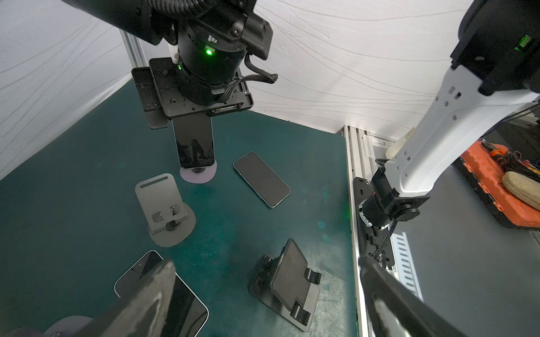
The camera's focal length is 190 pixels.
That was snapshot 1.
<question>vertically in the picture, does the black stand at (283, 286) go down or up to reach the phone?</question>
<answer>up</answer>
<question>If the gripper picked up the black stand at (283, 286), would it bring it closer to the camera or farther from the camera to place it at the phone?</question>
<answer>farther</answer>
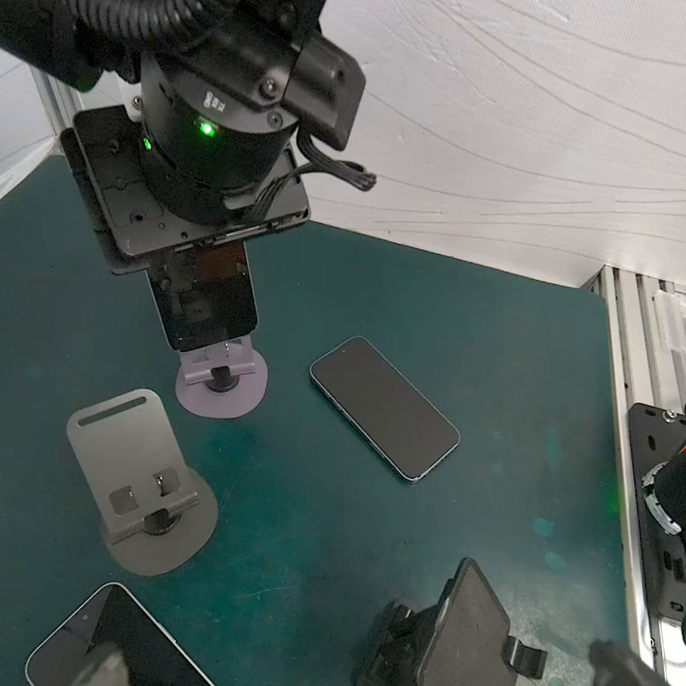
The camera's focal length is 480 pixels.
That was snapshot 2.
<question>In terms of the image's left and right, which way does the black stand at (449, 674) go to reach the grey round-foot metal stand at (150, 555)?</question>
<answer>left</answer>
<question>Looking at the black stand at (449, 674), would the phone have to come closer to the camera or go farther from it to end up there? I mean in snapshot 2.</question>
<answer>closer</answer>
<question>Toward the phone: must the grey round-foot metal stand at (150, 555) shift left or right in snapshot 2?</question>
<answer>right</answer>
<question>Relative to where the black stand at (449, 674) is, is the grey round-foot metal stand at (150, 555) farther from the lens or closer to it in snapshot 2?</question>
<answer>farther</answer>
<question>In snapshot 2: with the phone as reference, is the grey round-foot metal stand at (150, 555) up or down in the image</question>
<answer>down</answer>
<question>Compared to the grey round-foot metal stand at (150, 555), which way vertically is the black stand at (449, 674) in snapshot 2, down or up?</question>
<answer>down</answer>
